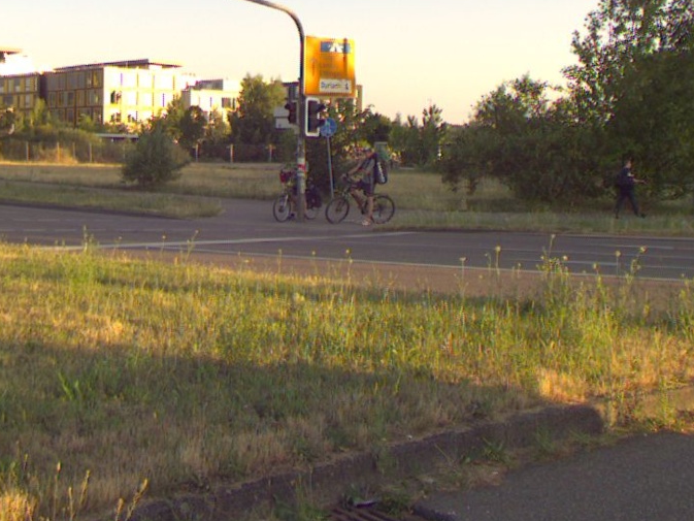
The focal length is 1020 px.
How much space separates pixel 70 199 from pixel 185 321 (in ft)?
78.7

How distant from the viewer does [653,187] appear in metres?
33.8

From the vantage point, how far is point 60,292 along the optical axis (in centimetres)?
890

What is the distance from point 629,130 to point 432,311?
25796 millimetres

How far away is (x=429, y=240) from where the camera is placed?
1995 centimetres

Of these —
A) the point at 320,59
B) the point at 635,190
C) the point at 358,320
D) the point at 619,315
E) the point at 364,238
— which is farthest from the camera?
the point at 635,190

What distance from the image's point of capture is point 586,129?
32.0 meters

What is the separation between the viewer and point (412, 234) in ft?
71.0

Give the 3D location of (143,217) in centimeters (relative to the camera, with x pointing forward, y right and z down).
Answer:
(2612, -528, -105)

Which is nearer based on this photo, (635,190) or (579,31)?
(635,190)

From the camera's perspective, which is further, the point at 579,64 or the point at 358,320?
the point at 579,64

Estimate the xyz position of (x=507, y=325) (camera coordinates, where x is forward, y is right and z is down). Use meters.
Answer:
(7.55, 1.09, 0.43)

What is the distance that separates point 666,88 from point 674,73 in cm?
58

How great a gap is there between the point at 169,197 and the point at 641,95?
14.3 m

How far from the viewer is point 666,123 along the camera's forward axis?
3188 centimetres

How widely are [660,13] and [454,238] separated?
1480 centimetres

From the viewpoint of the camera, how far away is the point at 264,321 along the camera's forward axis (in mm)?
7804

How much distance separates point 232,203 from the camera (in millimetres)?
31252

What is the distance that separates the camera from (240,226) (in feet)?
77.1

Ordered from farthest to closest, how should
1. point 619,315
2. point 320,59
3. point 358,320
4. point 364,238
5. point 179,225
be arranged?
point 320,59, point 179,225, point 364,238, point 619,315, point 358,320

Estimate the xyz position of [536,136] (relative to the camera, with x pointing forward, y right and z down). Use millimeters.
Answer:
(31310, 5471, -3549)

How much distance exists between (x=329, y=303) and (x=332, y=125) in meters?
25.0

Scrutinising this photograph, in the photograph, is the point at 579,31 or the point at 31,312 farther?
the point at 579,31
